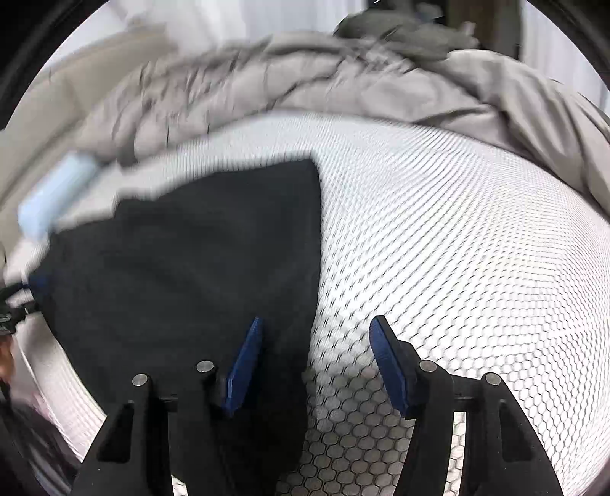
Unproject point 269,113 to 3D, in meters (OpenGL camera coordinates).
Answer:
(-0.103, 0.344, -0.457)

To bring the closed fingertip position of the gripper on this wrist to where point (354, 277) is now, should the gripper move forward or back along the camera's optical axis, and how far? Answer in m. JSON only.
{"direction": "forward", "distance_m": 0.035}

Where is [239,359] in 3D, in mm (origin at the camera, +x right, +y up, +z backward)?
(-27, -36, -78)

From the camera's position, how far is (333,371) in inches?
4.78

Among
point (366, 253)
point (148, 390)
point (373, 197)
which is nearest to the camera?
point (148, 390)

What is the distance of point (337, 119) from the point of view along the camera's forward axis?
1.285 feet

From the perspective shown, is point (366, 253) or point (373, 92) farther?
point (373, 92)

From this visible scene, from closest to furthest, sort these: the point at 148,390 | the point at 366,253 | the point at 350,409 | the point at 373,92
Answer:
the point at 148,390
the point at 350,409
the point at 366,253
the point at 373,92

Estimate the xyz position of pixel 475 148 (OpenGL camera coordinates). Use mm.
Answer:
(273, 191, -290)

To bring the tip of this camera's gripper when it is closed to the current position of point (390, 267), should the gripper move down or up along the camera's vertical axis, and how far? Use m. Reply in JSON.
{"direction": "up", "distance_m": 0.033}

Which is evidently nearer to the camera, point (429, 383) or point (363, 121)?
point (429, 383)

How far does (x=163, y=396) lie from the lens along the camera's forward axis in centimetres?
5.6

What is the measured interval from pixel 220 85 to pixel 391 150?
51.2 cm

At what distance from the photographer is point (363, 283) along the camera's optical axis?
160 mm

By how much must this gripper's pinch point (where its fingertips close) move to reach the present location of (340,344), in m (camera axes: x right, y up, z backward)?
(0.014, -0.012, -0.003)

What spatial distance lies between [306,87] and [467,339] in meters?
0.55

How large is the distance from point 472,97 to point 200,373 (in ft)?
1.86

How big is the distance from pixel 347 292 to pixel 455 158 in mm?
274

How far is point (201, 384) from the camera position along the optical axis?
0.06 meters

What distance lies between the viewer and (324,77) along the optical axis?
42.1 cm

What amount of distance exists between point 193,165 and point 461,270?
1.355ft

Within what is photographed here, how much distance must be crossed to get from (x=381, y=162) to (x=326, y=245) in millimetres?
157

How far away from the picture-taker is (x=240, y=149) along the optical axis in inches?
13.68

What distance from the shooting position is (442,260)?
6.44 inches

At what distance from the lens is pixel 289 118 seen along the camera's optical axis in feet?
1.36

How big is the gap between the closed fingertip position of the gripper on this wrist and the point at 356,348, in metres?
0.03

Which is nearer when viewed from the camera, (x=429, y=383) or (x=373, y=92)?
(x=429, y=383)
